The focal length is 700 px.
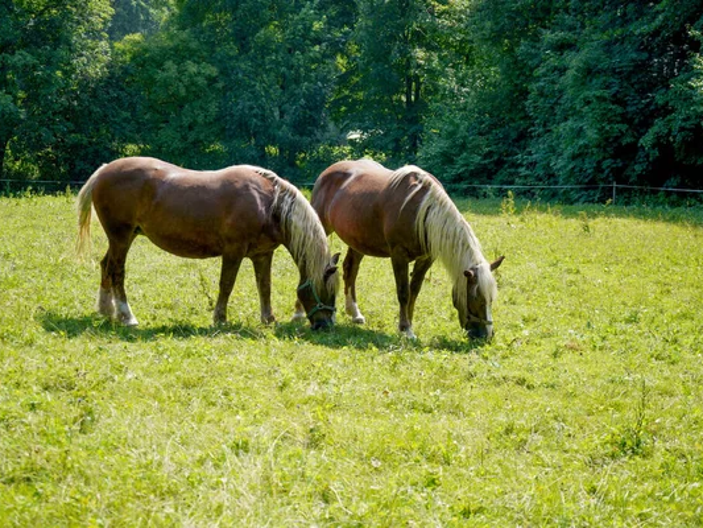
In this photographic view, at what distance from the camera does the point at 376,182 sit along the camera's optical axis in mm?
8674

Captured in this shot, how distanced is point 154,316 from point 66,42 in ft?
82.1

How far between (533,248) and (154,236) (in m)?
8.45

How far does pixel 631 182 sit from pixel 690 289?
15054mm

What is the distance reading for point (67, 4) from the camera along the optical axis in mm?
28923

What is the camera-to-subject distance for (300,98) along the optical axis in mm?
35577

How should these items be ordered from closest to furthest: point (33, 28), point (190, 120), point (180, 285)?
point (180, 285), point (33, 28), point (190, 120)

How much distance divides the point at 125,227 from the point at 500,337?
14.7 feet

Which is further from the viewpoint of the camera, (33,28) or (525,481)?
(33,28)

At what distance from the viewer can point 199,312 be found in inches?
337

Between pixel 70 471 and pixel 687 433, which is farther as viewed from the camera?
pixel 687 433

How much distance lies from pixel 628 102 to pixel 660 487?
21851 millimetres

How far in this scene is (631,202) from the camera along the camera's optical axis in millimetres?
23719

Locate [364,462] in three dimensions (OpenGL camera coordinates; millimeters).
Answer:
(85, -1278, -4520)

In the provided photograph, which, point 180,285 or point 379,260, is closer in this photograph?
point 180,285

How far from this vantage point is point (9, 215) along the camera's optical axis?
56.0ft

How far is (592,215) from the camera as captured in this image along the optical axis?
19466 mm

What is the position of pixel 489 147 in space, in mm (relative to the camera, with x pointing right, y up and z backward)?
(6024, 5079, -30587)

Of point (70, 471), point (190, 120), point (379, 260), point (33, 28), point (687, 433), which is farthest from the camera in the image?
point (190, 120)

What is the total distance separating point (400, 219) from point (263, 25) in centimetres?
3143

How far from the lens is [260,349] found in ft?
22.2

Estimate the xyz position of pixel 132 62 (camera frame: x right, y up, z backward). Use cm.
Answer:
(-1071, 984, -3427)

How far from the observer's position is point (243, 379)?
5.80 metres
